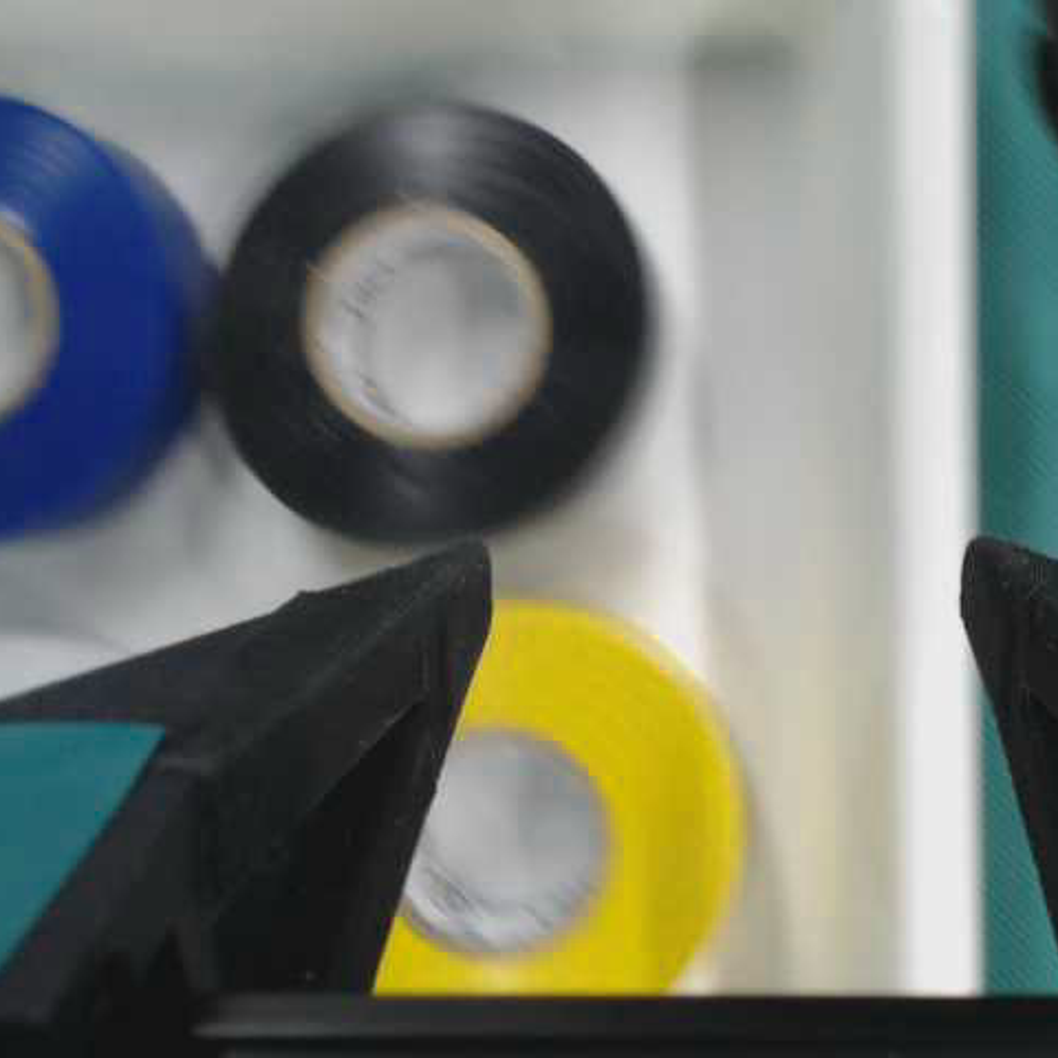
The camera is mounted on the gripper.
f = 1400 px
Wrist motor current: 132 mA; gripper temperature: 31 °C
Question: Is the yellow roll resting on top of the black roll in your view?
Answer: No, they're apart.

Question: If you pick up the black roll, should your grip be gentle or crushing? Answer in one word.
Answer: Gentle

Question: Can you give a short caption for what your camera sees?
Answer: Colourful tape rolls below a black gripper

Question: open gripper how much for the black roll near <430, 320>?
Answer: 2.5 inches.

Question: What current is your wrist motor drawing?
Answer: My wrist motor is drawing 132 mA.

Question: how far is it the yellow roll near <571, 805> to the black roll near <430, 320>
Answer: 3.3 inches.

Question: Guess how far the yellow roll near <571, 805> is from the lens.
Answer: 9.0 inches.

